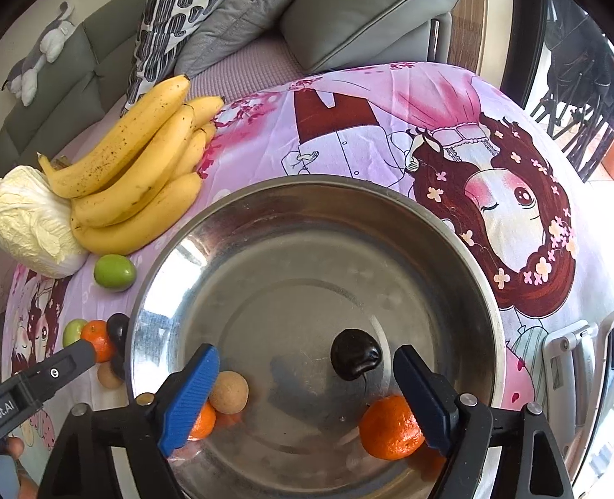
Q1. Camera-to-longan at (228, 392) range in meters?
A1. 0.129 m, roughly.

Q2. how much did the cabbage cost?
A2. Can't tell the cabbage's price from a photo.

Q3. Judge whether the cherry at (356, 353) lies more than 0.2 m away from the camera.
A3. nope

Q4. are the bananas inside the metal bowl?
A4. No, they're on the tablecloth next to it.

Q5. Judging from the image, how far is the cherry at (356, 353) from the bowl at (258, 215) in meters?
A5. Around 0.113 m, point to point.

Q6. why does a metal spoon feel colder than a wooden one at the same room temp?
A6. Metal conducts heat away from your hand faster than wood does.

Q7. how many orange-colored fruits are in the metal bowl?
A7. Two

